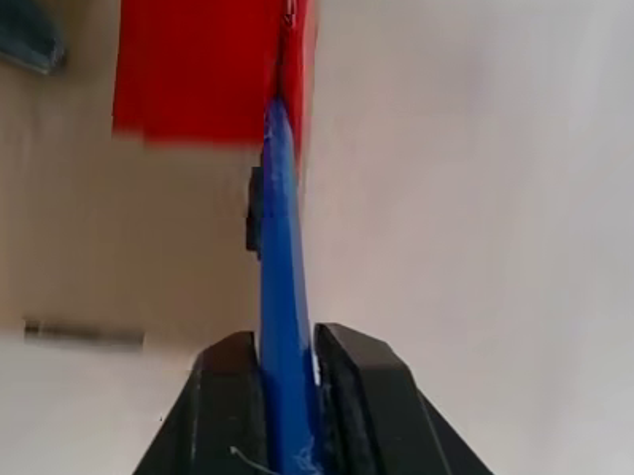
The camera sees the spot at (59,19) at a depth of 152 millimeters.
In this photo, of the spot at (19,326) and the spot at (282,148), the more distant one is the spot at (19,326).
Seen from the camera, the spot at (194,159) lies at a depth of 145 millimeters.
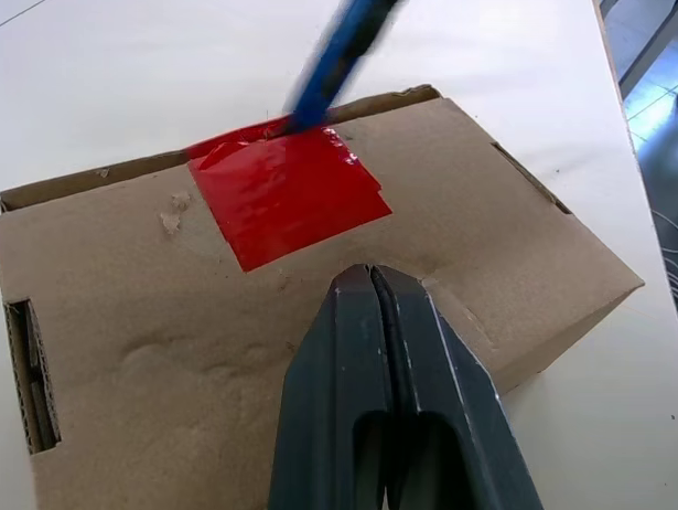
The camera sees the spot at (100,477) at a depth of 76 millimeters.
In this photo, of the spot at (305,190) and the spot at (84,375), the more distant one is the spot at (305,190).
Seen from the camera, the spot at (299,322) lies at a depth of 97 millimeters.
